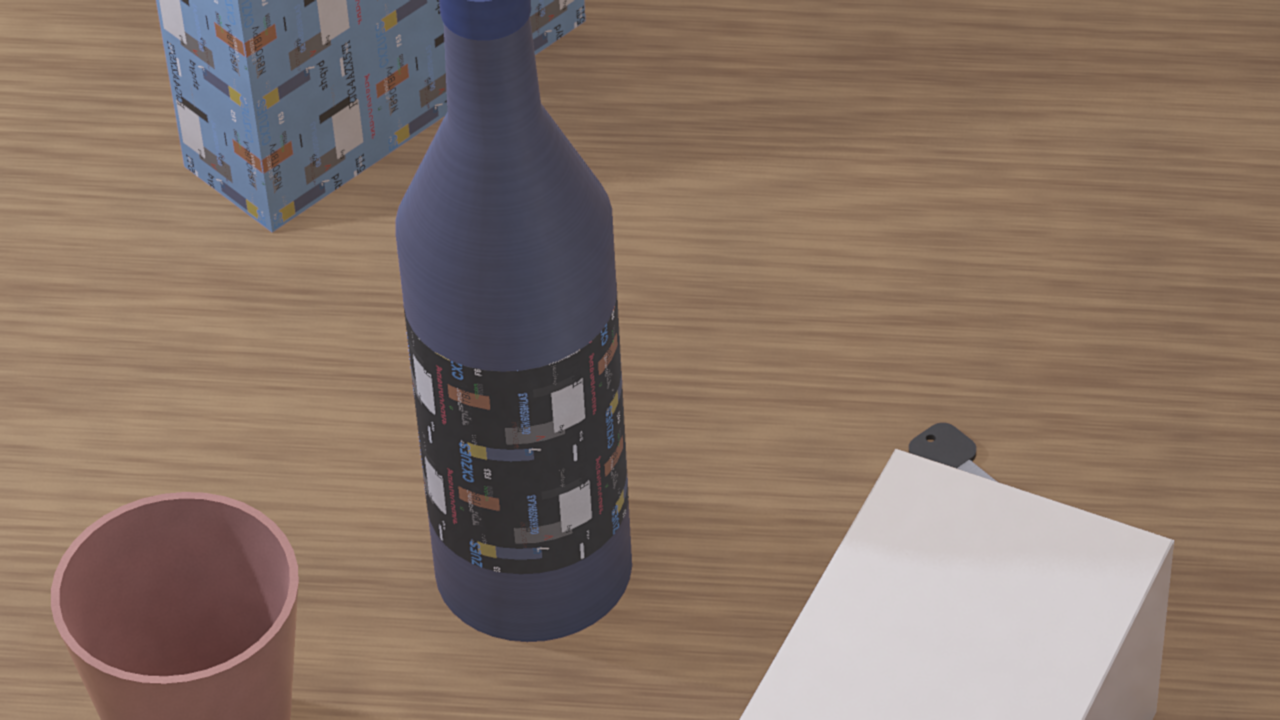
Which of these two is further from the camera: the bottle at <514, 347>, the spot at pixel <966, 371>? Use a full sentence.
As for the bottle at <514, 347> and the spot at pixel <966, 371>, the farther away is the spot at pixel <966, 371>.

Please report the distance between the lens and the key at <947, 448>. Use a full sentence.
The photo places the key at <947, 448> at a depth of 149 cm.

Please report the distance between the lens and the spot at pixel <119, 640>. Use a full sentence.
From the viewpoint of this photo, the spot at pixel <119, 640> is 139 cm away.

Who is nearer to the camera, the spot at pixel <37, 154> or the spot at pixel <998, 663>? Use a full sentence.
Looking at the spot at pixel <37, 154> and the spot at pixel <998, 663>, what sits nearer the lens is the spot at pixel <998, 663>.

What's the depth of the spot at pixel <340, 50> in this frame? Use a full sentence.
By my estimate, the spot at pixel <340, 50> is 156 cm from the camera.

So how far away from us is the spot at pixel <221, 560> in this picture? Use a full sentence.
The distance between the lens and the spot at pixel <221, 560> is 138 cm.

Find the real distance, not the image one, between the bottle at <514, 347> and the key at <947, 448>. Use a full sentence.
The 3D distance between the bottle at <514, 347> and the key at <947, 448> comes to 24 cm.

What depth would a depth sensor at the camera report for the spot at pixel <663, 631>? Use a full sentence.
In this image, the depth of the spot at pixel <663, 631> is roughly 144 cm.

